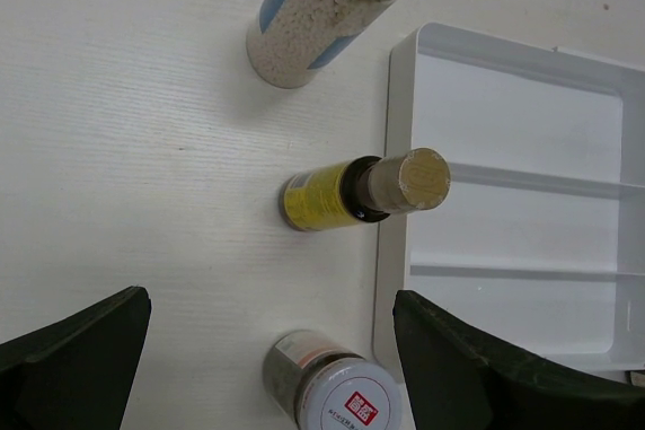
Along the viewing direction, how far away is the bottle located at (367, 189) in centimetres? A rough figure will do.
Answer:
22
Is the fingertip distance to the jar located at (342, 400) shorter than 20 centimetres? True or false?
Answer:
true
Relative to the gripper, how far over to the left or right is the bottle located at (367, 189) in centimetres? A rough figure will do. Use signs: + is right.
Answer:
5
